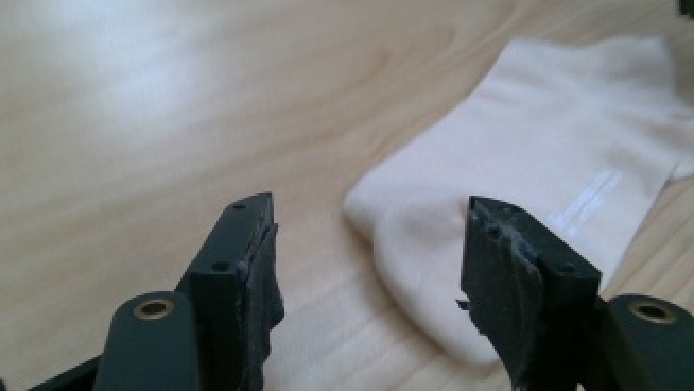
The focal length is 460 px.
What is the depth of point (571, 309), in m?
0.07
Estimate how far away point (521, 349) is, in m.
0.08
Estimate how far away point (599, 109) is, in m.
0.21
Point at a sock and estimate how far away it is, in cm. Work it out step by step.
Pixel: (574, 134)
Opposite edges: (464, 99), (616, 266)
Size in pixels = √((616 − 464)² + (266 − 99)²) = 226 px
Physical size ≈ 9.1 cm
Distance from the camera = focal length × physical size ÷ size in pixels = 460 × 9.1 ÷ 226 = 18.5 cm
